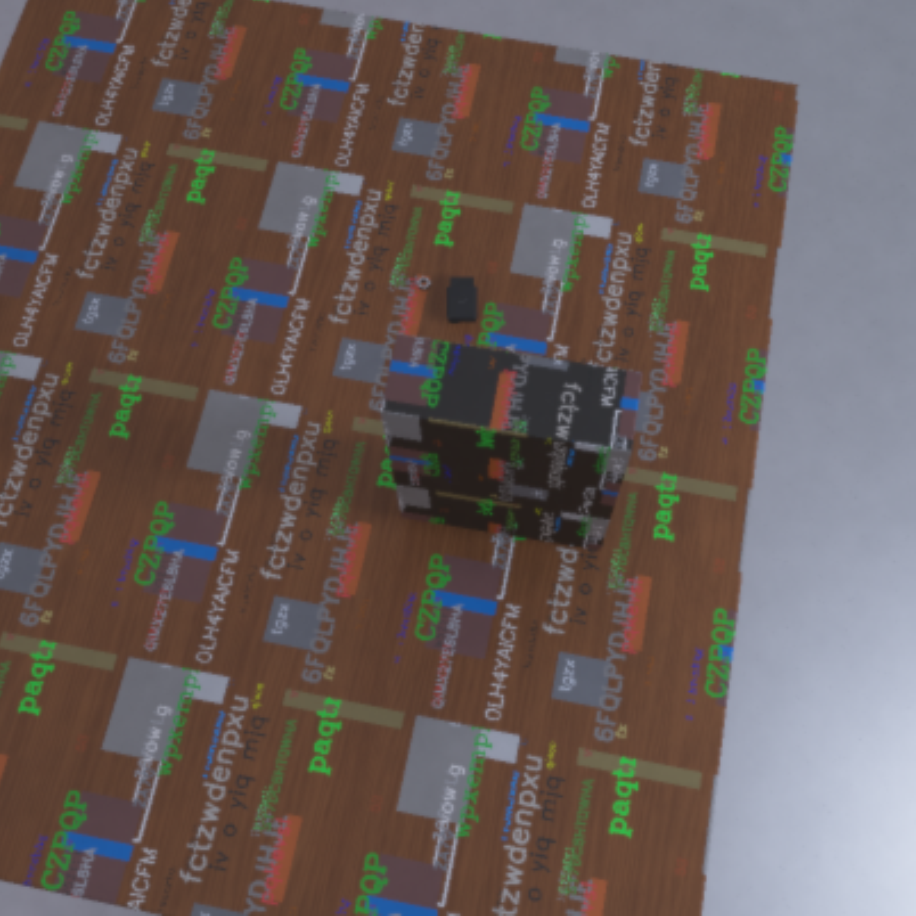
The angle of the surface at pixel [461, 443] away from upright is 0°.
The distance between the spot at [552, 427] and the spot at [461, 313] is 285 millimetres.
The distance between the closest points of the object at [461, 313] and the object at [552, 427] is 114 millimetres.
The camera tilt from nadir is 19°.
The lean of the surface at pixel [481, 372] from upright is 90°.
